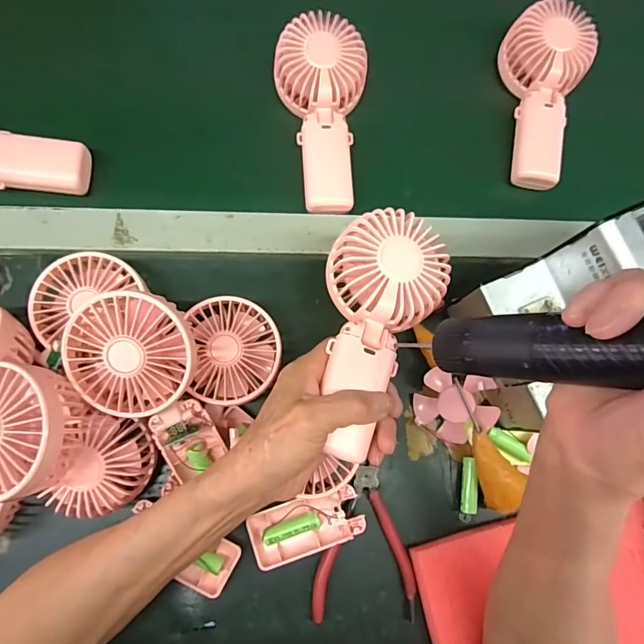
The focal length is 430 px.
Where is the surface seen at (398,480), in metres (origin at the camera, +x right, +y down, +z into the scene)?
(0.071, 0.146, 0.382)

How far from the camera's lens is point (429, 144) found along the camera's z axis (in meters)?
0.644

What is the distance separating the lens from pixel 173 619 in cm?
33.2

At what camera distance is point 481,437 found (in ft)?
1.203

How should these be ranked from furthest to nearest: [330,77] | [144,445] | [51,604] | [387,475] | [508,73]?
[508,73]
[330,77]
[387,475]
[144,445]
[51,604]

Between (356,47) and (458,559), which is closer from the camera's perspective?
(458,559)

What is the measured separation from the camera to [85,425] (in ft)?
1.023

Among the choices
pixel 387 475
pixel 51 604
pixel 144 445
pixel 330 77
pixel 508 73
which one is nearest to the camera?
pixel 51 604

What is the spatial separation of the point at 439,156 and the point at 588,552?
55.9cm

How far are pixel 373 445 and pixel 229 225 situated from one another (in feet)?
0.797

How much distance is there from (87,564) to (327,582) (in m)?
0.186

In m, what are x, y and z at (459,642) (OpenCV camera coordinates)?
(0.112, 0.261, 0.326)

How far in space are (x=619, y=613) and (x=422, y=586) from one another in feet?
0.636

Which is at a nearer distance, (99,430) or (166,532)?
(166,532)

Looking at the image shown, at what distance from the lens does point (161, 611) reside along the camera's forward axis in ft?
1.092

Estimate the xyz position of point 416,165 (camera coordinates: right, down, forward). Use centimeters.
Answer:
(13.9, -22.5, 65.8)

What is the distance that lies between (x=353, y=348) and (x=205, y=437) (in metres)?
0.141

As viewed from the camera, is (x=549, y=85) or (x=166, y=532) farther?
(x=549, y=85)

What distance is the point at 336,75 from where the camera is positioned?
0.422 m

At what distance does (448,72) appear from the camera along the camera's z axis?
60.2cm

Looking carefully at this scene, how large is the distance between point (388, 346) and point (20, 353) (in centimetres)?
27.9

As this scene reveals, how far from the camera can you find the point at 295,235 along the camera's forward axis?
0.412 metres

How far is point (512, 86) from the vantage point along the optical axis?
18.53 inches
